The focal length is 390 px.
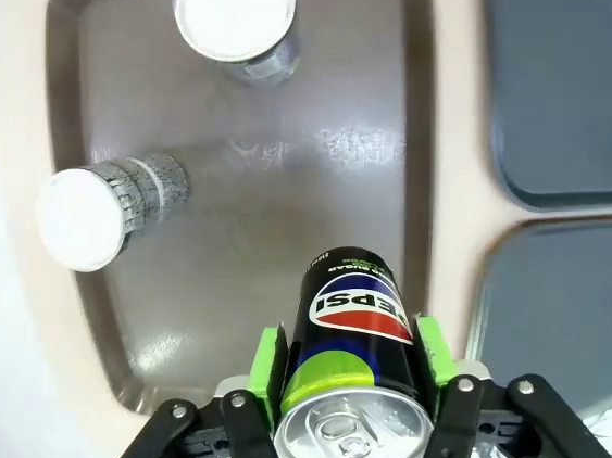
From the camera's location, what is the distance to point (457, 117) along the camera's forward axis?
27.6cm

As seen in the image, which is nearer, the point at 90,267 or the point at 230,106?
the point at 90,267

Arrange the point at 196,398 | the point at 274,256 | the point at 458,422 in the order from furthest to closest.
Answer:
1. the point at 196,398
2. the point at 274,256
3. the point at 458,422

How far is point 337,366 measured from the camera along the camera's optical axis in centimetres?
11.0

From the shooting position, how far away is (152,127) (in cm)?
27.4

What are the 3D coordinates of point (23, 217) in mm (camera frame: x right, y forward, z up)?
(-259, 296, 10)

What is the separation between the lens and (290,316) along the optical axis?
1.057 feet

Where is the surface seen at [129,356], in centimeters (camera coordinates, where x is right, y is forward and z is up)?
(-16.8, 33.6, -12.1)

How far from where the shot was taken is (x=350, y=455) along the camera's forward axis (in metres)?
0.101

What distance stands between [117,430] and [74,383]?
0.237 feet

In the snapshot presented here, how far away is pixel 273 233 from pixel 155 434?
8.46 inches

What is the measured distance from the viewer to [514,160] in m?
0.284

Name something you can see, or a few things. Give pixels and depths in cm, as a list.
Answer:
- brown tray (242, 177): 28.7 cm
- dark drink can (347, 329): 12.7 cm

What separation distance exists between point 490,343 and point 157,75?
0.369 meters

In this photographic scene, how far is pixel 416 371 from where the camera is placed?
0.385ft

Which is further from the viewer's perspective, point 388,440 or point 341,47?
point 341,47

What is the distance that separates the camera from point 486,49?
258mm

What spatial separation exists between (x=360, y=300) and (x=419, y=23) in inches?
8.27
